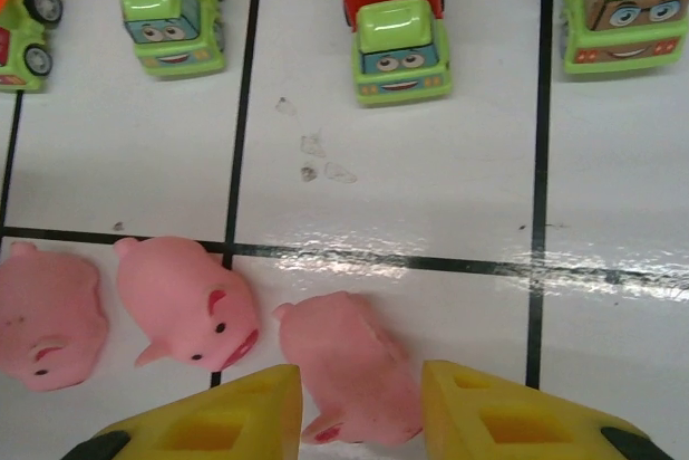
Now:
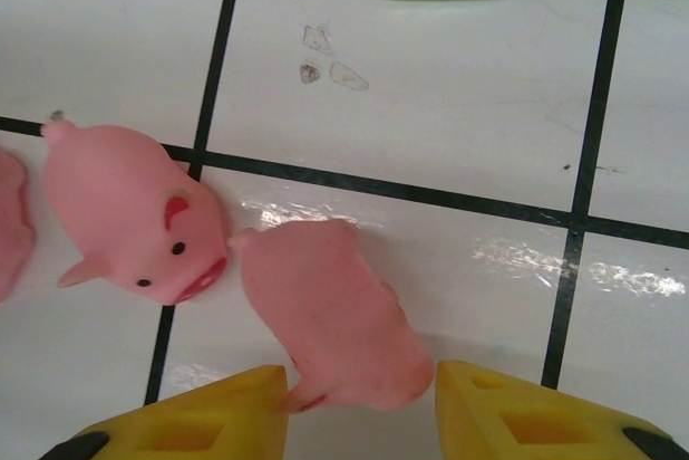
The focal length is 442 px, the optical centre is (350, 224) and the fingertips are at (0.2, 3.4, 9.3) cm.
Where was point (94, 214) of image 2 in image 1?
[156, 309]
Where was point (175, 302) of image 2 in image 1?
[221, 368]
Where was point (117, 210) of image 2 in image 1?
[173, 304]
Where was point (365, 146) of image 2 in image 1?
[358, 227]
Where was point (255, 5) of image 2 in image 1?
[262, 124]
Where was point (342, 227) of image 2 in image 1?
[348, 297]
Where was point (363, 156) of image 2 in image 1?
[357, 235]
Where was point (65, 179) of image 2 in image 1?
[133, 283]
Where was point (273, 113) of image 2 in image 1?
[284, 208]
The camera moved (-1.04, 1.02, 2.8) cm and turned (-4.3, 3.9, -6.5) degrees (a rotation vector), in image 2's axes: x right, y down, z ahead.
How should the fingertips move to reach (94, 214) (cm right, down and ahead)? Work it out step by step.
Match in image 1: (156, 309)
Lens distortion: small
Corrected for the turn = (156, 309) rotated by (4.3, -3.9, 6.5) degrees = (114, 253)
Disparity in y = 253 - 214 = 39 px
Pixels from centre = 253 - 224 = 29 px
Depth = (focal length * move down - pixels from centre * move ahead) / disparity = (442 * 1.02 - 29 * 2.8) / 39 = (450.84 - 81.2) / 39 = 369.64 / 39 = 9.5 cm
Right of the camera = (x - centre x) * depth / focal length = (94 - 350) * 9.5 / 442 = -5.5 cm
Down from the camera = (y - centre y) * depth / focal length = (214 - 224) * 9.5 / 442 = -0.2 cm
From the fingertips = (right, down, depth) - fingertips = (-5.5, -0.2, 9.5) - (0.2, 3.4, 9.3) = (-5.7, -3.6, 0.2) cm
Between the fingers? no
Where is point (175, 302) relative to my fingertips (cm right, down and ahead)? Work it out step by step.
Match in image 1: (221, 368)
Lens distortion: small, but the point shifts too little to triangulate reliably
Estimated depth: about 10.7 cm
Right of the camera = (x - centre x) * depth / focal length = (175 - 350) * 10.7 / 442 = -4.2 cm
Down from the camera = (y - centre y) * depth / focal length = (302 - 224) * 10.7 / 442 = 1.9 cm
From the fingertips = (right, down, depth) - fingertips = (-4.2, 1.9, 10.7) - (0.2, 3.4, 9.3) = (-4.4, -1.5, 1.4) cm
Between the fingers? no
